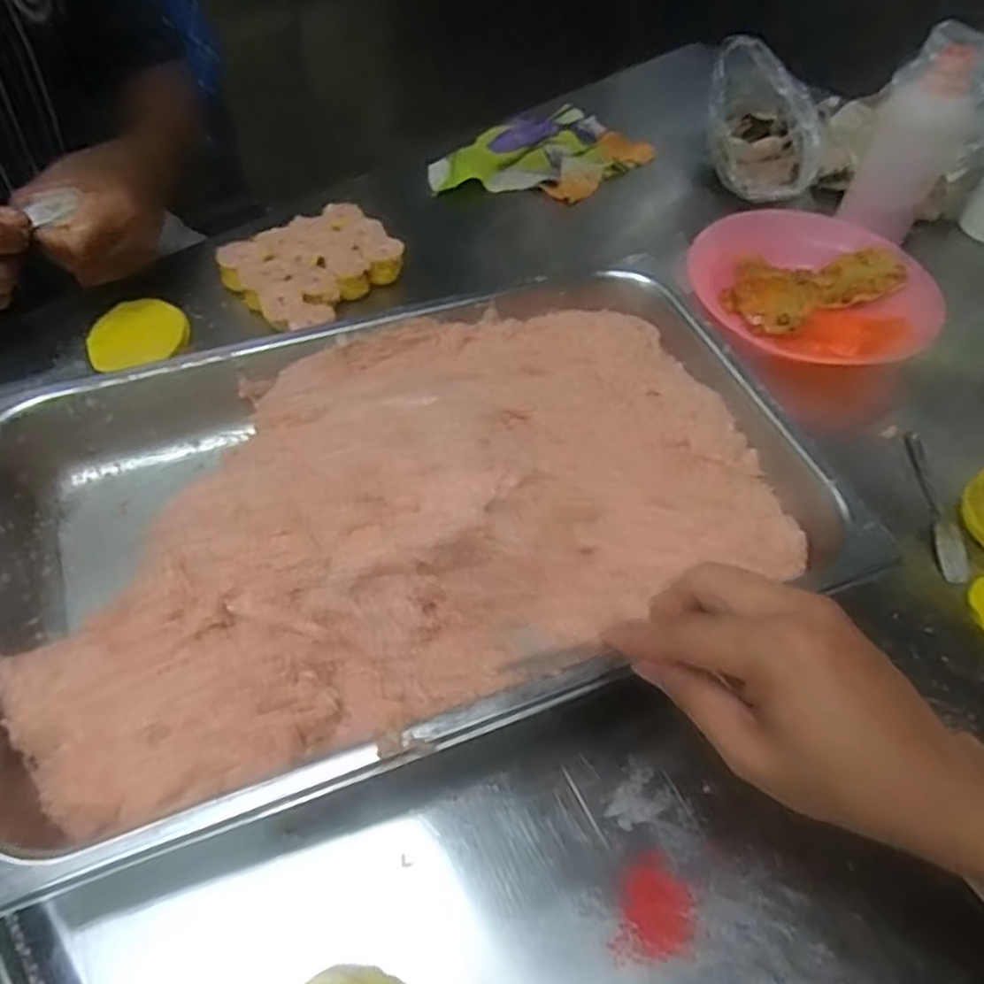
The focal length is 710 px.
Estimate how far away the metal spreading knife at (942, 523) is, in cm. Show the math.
Opposite edges: (917, 434), (959, 586)
Real size across the view ~ 11.7 cm
Apparent size = sqrt((959 - 917)**2 + (586 - 434)**2) = 158 px
Distance = focal length * real size / apparent size = 710 * 11.7 / 158 = 52.6 cm
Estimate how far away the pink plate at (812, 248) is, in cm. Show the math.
Opposite edges: (686, 267), (945, 311)
Real size across the view ~ 24.1 cm
Apparent size = sqrt((945 - 686)**2 + (311 - 267)**2) = 263 px
Distance = focal length * real size / apparent size = 710 * 24.1 / 263 = 65.1 cm
